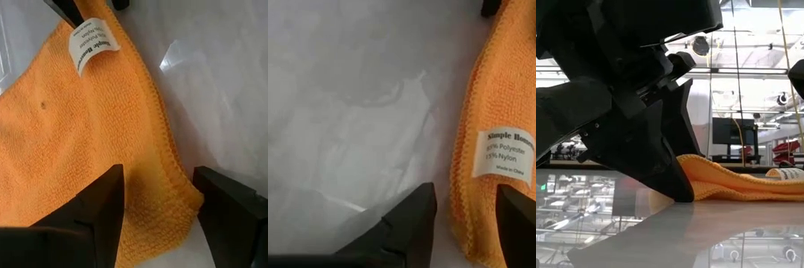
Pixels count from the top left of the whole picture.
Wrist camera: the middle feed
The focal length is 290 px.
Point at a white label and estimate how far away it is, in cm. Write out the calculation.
Location: (509, 155)
Edges: (476, 151), (533, 159)
Size in pixels = sqrt((533 - 476)**2 + (159 - 151)**2) = 58 px
True size ~ 2.4 cm
Distance from the camera = focal length * true size / size in pixels = 290 * 2.4 / 58 = 12.0 cm
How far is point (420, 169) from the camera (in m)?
0.118
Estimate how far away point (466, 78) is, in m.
0.141
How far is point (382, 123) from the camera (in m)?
0.116
